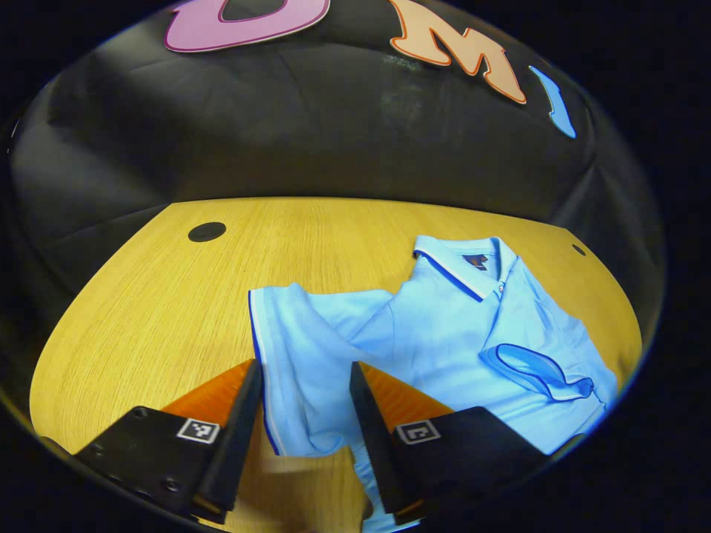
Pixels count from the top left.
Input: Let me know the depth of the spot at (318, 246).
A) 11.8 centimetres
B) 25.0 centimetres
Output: B
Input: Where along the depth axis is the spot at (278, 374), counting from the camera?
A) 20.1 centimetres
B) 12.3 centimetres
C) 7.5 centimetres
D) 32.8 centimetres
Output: B
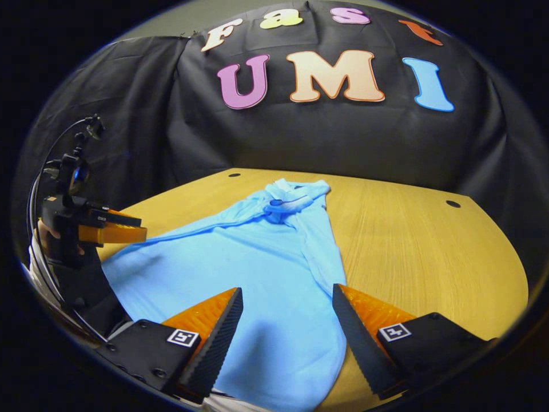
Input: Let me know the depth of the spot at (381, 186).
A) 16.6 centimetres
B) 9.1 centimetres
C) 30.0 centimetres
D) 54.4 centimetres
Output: D
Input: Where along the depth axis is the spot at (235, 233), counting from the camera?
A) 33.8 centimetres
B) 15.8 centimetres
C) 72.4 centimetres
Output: A
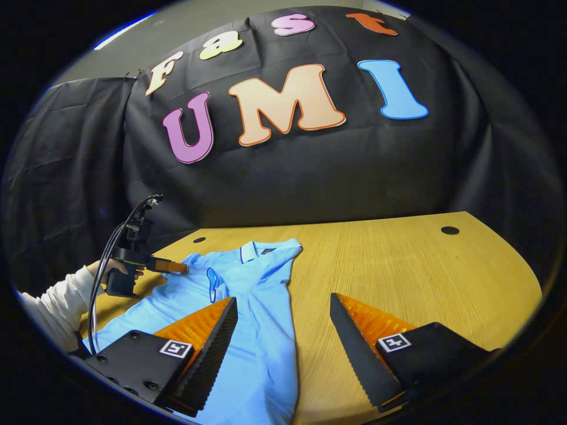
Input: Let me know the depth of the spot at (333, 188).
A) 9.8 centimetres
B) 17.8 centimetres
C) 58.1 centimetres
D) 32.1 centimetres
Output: C
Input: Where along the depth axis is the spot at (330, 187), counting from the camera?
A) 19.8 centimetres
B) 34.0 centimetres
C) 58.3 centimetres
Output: C
